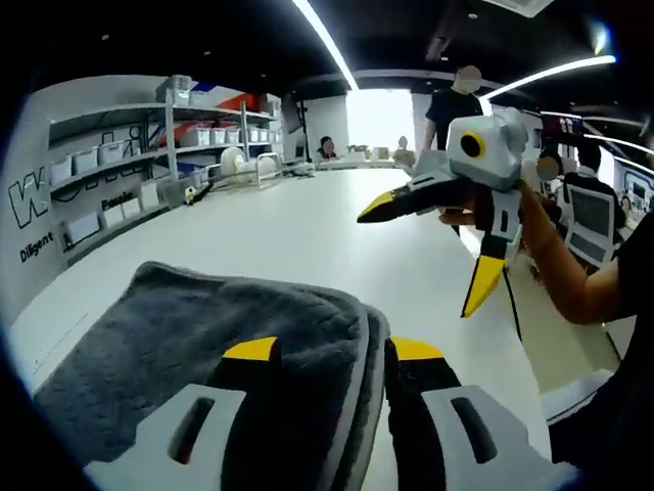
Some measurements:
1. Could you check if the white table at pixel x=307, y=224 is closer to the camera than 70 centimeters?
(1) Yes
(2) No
1
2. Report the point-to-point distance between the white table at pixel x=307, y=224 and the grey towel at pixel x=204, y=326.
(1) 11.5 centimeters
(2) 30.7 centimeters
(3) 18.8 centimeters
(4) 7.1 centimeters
2
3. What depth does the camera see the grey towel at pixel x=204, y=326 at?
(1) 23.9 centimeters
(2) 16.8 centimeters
2
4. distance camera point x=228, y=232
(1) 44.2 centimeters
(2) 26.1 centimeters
1
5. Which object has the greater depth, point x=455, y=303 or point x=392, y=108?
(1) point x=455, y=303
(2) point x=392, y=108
2
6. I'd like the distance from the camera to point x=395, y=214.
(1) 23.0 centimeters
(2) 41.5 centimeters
1
